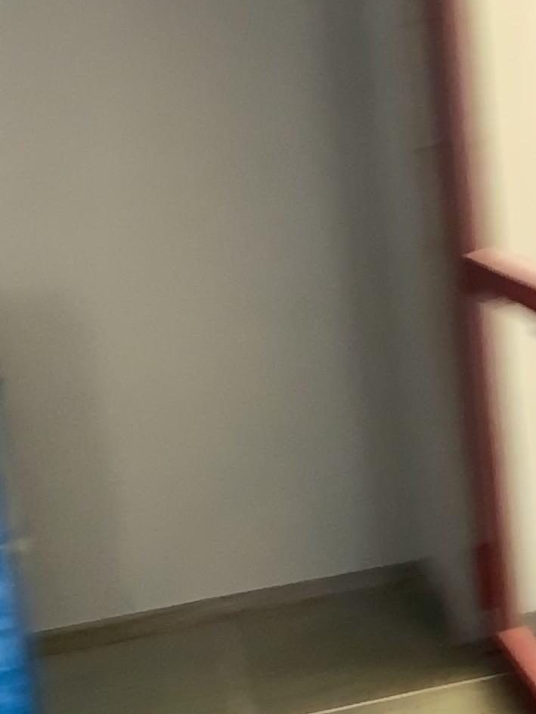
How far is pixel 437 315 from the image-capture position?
3.27m

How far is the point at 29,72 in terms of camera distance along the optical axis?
3310mm

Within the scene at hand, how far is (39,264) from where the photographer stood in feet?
11.2

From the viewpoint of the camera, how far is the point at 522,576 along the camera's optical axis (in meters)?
3.21

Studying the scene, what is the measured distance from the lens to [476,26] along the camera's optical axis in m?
3.06

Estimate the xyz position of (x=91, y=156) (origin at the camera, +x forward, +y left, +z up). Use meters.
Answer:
(3.38, 0.49, 0.55)

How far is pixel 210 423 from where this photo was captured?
141 inches

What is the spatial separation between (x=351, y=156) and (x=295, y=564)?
4.08 feet

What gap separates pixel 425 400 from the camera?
11.8ft

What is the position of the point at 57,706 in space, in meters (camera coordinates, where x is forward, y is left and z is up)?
(3.25, 0.55, -0.91)

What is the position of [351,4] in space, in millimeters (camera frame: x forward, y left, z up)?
(3381, -236, 998)

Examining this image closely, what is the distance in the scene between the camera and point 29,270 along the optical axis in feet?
11.2

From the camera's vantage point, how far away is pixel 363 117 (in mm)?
3454
